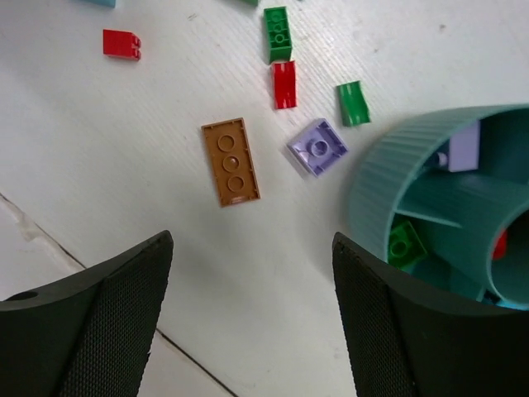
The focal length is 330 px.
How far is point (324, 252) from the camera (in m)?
0.284
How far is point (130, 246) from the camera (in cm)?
27.1
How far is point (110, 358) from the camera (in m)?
0.091
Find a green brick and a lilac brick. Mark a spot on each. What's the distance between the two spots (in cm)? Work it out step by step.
Green brick: pixel (276, 18), depth ≈ 22.6 cm
Lilac brick: pixel (318, 146), depth ≈ 24.5 cm
Offset in the image plane ≈ 9.3 cm
Depth offset = 24.5 − 22.6 = 1.9 cm
Distance = √(offset in the image plane² + depth offset²) = √(9.3² + 1.9²) = 9.5 cm
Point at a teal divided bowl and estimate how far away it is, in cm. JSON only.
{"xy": [459, 211], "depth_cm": 18.4}
